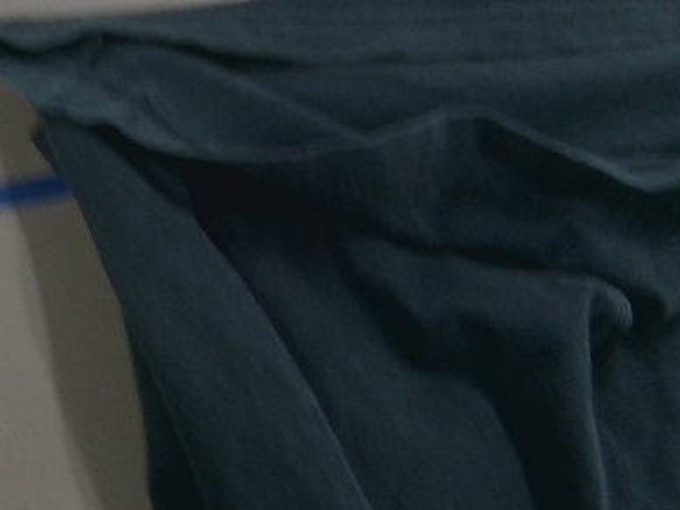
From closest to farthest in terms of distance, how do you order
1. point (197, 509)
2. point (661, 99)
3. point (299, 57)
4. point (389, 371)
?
point (197, 509) → point (389, 371) → point (299, 57) → point (661, 99)

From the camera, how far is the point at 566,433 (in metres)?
0.28

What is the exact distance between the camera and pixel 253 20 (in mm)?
307

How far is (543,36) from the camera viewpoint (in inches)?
13.92

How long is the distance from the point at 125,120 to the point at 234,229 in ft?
0.17

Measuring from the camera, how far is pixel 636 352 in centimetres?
30.8

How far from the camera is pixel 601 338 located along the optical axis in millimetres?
300

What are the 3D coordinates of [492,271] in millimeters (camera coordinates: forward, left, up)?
(292, -53, -6)

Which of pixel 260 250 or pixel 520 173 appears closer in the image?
pixel 260 250

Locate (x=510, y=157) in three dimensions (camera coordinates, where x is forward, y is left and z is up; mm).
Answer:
(309, -62, 36)

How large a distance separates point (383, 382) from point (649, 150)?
0.526ft

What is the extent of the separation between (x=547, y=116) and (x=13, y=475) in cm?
23.4

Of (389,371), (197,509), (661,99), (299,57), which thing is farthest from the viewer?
(661,99)

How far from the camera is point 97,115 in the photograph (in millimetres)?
264

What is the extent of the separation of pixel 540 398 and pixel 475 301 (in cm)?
3.7

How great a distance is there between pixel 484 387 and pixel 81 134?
157 mm

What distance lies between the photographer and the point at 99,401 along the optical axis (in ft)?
0.79

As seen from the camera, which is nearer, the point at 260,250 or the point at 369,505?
the point at 369,505

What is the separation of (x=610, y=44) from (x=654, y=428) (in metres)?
0.17

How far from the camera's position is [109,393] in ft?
0.80

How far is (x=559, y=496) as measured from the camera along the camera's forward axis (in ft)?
0.88

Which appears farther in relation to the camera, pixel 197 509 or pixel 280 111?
pixel 280 111

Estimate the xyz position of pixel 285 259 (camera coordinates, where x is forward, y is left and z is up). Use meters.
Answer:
(0.274, 0.018, -0.001)
